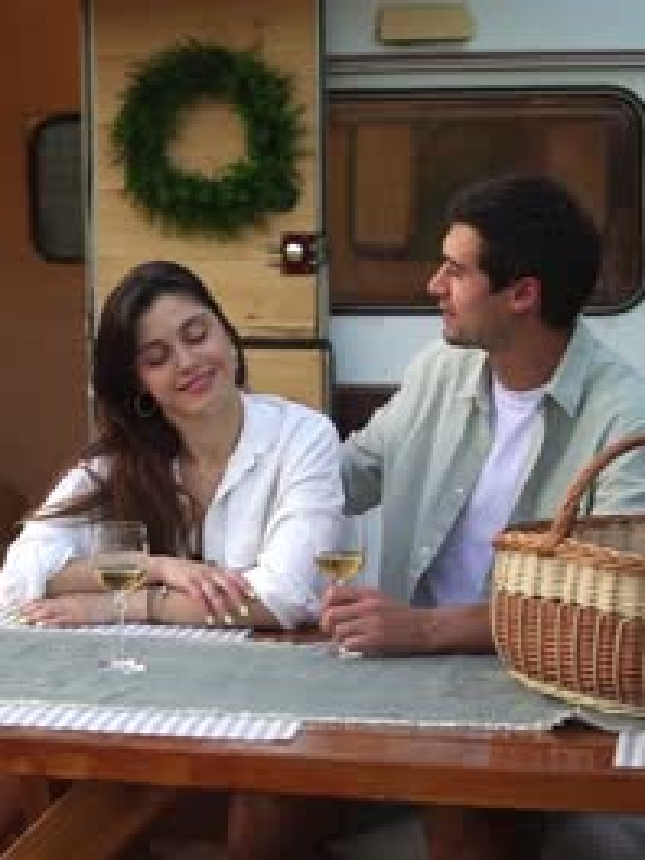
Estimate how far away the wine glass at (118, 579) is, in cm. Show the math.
Edge pixels: (122, 520), (118, 671)
Physical size ≈ 23.2 cm
Apparent size = √((122 - 118)² + (671 - 520)²) = 151 px
Focal length ≈ 1810 px
Depth = focal length × physical size / apparent size = 1810 × 23.2 / 151 = 278.1 cm
